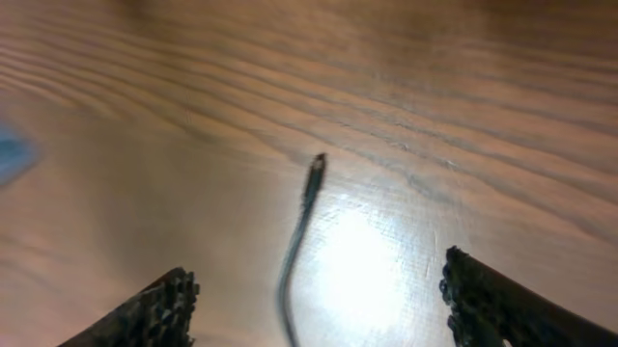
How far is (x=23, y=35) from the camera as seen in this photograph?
0.955 ft

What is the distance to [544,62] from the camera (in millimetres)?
157

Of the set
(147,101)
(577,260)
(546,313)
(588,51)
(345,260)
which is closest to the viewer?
(546,313)

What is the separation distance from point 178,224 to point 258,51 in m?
0.166

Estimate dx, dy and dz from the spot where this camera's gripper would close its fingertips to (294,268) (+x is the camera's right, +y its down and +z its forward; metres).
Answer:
(-0.009, 0.041, 0.149)

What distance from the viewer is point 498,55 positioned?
0.163m

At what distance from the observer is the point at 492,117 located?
0.170 m

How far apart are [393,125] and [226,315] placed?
0.737ft

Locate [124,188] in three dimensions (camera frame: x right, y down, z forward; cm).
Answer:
(-17.1, 1.6, 29.2)

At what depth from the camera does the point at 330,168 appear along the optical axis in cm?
21.3

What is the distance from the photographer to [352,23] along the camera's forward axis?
185mm

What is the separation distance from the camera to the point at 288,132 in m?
0.217

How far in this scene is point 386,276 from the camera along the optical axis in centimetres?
21.7

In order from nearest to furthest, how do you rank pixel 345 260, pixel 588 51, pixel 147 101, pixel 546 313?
pixel 546 313 → pixel 588 51 → pixel 345 260 → pixel 147 101

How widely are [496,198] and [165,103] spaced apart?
244 millimetres

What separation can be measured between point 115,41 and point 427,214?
27.3 cm

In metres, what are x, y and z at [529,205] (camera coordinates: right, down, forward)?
(0.126, 0.019, 0.174)

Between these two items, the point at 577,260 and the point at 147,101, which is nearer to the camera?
the point at 577,260

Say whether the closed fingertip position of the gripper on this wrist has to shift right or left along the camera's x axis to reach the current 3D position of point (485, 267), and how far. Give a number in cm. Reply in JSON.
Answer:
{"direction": "right", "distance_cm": 4.5}

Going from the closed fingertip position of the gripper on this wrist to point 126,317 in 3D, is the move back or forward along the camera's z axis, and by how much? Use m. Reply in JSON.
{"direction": "back", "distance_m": 0.023}

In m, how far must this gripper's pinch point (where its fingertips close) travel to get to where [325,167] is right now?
0.125

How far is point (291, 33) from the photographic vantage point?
200mm

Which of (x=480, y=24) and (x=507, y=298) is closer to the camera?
(x=507, y=298)

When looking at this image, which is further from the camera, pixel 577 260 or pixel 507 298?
pixel 577 260

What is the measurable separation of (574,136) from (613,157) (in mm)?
20

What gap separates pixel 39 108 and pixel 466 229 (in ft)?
1.299

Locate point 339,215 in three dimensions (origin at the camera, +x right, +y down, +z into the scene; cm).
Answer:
(2.3, 3.0, 21.9)
